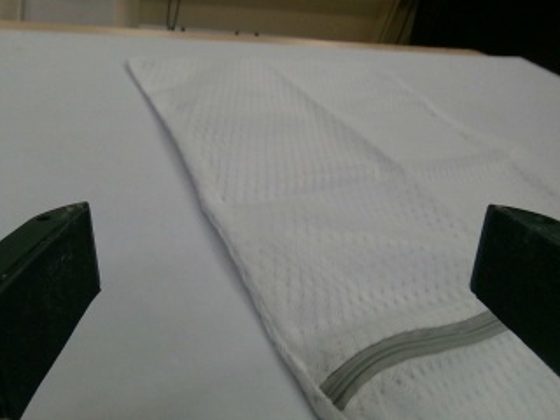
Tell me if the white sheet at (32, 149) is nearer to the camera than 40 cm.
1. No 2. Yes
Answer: 2
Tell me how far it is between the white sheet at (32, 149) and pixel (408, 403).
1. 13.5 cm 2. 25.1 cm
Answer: 2
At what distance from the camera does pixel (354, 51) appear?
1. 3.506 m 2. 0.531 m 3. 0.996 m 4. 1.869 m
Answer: 2
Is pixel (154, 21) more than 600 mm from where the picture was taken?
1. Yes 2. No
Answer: 1
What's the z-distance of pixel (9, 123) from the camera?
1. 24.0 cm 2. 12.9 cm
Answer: 1
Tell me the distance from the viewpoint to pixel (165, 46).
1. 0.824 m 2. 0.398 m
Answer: 2
